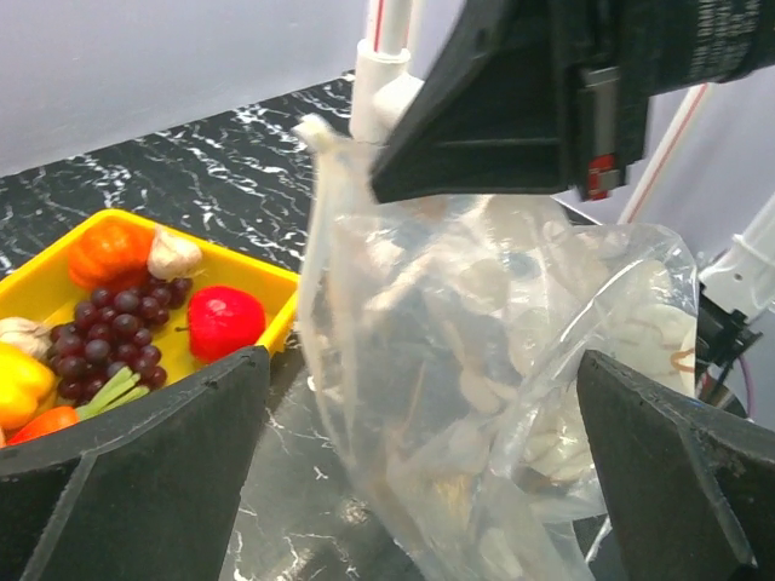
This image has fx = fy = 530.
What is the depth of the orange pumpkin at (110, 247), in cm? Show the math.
Physical size ≈ 6.6 cm
Edges: (109, 288), (112, 222)
Size in pixels = √((112 − 109)² + (288 − 222)²) = 66 px
Depth = focal length × physical size ÷ size in pixels = 530 × 6.6 ÷ 66 = 53.0 cm
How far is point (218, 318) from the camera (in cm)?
47.6
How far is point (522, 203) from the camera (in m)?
0.228
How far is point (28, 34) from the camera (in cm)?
59.8
